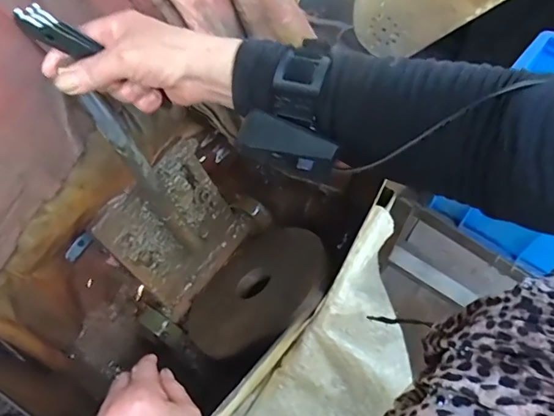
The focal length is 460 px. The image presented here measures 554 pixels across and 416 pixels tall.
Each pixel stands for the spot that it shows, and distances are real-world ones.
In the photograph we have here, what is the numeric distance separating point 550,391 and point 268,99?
0.797ft

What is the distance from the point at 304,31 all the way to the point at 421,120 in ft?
0.94

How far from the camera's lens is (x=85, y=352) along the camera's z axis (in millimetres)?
615

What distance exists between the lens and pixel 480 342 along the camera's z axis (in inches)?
9.56

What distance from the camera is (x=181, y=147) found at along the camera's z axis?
0.54 m

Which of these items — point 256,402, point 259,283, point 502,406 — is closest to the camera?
point 502,406

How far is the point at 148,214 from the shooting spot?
20.73 inches

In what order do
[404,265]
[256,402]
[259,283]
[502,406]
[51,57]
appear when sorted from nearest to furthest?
1. [502,406]
2. [51,57]
3. [256,402]
4. [259,283]
5. [404,265]

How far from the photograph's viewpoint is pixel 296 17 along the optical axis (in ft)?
1.74

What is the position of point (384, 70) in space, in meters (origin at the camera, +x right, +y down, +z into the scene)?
(0.074, -0.094, 0.314)

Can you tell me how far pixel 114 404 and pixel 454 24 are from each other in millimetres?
1326

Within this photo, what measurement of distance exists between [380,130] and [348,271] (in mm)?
299

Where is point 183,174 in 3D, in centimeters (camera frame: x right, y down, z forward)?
(-11.3, -4.1, 55.5)

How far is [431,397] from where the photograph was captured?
0.25 m

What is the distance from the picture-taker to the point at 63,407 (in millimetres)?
474

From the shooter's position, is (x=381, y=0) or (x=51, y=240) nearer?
(x=51, y=240)

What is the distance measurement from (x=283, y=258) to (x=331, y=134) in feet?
0.95

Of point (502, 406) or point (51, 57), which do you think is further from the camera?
point (51, 57)

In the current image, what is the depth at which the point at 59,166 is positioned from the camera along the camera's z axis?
40.5 centimetres

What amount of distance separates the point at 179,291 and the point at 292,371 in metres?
0.17

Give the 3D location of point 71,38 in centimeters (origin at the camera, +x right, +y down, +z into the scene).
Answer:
(-16.0, -13.2, 35.6)

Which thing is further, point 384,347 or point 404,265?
point 404,265

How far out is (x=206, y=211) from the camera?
0.59 m
